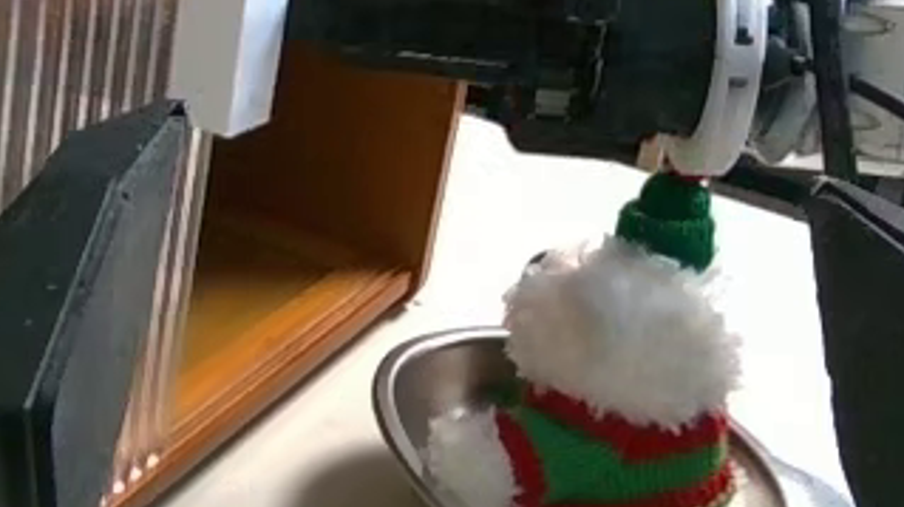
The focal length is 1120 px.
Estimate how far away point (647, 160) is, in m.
0.31
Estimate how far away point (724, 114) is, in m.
0.28
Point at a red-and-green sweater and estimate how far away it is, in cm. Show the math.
Pixel: (590, 468)
Edges: (511, 464), (732, 464)
Apparent span = 732 - 511 = 221 px
Real span ≈ 7.0 cm
Distance = focal length × real span / apparent span = 1120 × 7.0 / 221 = 35.5 cm
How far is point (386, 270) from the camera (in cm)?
48.6
